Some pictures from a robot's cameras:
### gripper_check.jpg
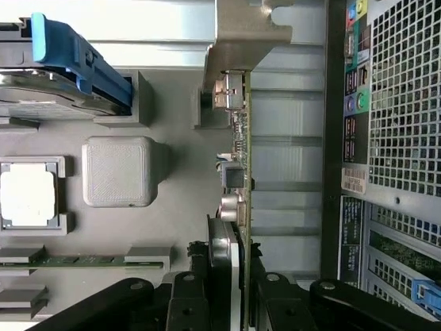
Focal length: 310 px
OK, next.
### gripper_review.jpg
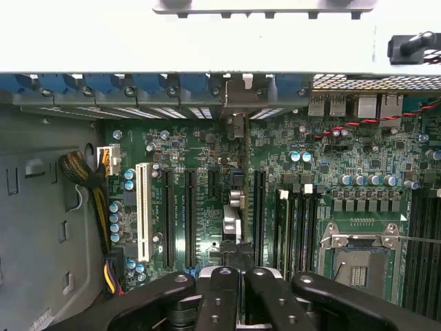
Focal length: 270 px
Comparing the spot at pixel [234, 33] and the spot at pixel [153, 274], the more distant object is the spot at pixel [153, 274].
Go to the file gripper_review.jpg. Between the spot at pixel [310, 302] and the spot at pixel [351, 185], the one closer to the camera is the spot at pixel [310, 302].
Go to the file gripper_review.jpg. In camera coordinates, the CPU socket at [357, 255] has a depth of 9.8 inches.
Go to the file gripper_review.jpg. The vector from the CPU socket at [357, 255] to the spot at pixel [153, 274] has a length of 7.5 inches.
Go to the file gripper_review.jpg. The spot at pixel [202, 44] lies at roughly 3.4 inches from the camera.
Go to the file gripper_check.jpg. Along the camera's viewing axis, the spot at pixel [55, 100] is 6.0 inches out.
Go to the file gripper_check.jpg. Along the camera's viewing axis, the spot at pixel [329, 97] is 10.1 inches out.
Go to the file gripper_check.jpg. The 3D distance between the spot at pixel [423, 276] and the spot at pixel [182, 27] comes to 9.8 inches.
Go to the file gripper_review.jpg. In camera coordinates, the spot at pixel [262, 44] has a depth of 3.4 inches.
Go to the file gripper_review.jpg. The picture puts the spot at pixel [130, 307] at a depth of 3.3 inches.
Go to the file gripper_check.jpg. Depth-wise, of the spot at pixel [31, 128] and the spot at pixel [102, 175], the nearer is the spot at pixel [102, 175].
